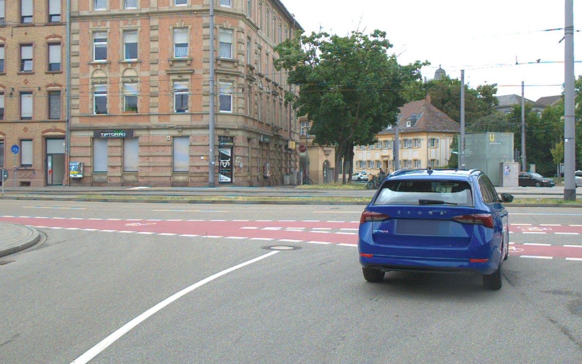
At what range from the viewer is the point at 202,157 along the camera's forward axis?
141 ft

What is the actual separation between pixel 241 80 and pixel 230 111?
90.6 inches

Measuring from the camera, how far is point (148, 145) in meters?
43.9

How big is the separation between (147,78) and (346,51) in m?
14.1

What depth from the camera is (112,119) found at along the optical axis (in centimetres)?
4432

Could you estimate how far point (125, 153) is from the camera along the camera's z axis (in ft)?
146

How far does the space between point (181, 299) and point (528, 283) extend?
445 cm

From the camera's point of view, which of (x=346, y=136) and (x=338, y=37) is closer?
(x=338, y=37)

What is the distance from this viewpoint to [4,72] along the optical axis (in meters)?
45.7

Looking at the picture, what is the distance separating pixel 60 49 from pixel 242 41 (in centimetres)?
1311

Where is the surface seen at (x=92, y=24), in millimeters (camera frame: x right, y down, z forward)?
(-14109, -10696, 44473)

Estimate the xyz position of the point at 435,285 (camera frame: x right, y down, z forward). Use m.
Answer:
(1.82, 1.24, 7.90)

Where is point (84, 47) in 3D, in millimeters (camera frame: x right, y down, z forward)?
(-14753, -9130, 44653)

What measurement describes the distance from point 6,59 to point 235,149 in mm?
18074

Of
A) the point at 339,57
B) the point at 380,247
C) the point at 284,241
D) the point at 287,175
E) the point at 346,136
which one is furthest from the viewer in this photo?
the point at 287,175

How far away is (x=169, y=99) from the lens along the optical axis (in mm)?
43407

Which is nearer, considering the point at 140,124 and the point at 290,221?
the point at 290,221

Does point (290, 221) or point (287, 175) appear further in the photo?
point (287, 175)

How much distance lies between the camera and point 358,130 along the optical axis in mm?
46699

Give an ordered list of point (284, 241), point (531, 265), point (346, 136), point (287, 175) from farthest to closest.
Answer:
point (287, 175) > point (346, 136) > point (284, 241) > point (531, 265)

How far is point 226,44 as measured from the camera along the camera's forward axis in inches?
1736

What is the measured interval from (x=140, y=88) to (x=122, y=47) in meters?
3.13

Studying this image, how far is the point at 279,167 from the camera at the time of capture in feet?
192
